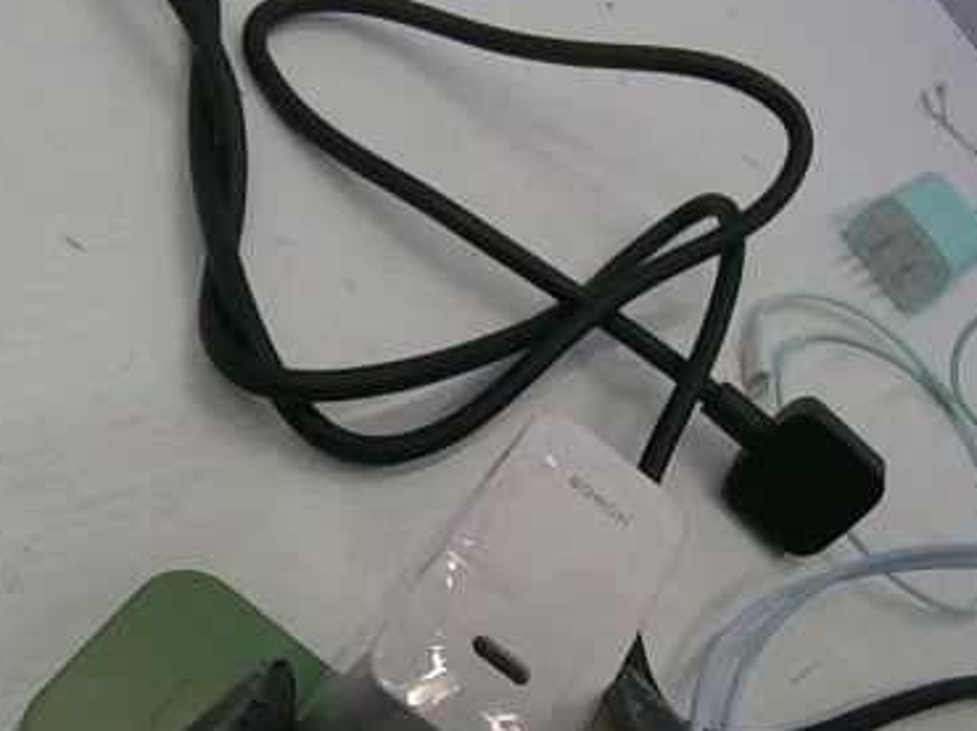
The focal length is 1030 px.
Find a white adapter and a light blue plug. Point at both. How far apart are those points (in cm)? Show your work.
White adapter: at (455, 721), depth ≈ 12.1 cm
Light blue plug: at (920, 233), depth ≈ 37.7 cm
Offset in the image plane ≈ 20.4 cm
Depth offset = 37.7 - 12.1 = 25.6 cm
Straight-line distance = √(offset in the image plane² + depth offset²) = √(20.4² + 25.6²) = 32.7 cm
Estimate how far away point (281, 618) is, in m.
0.210
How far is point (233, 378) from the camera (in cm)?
21.7
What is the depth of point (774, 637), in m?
0.279
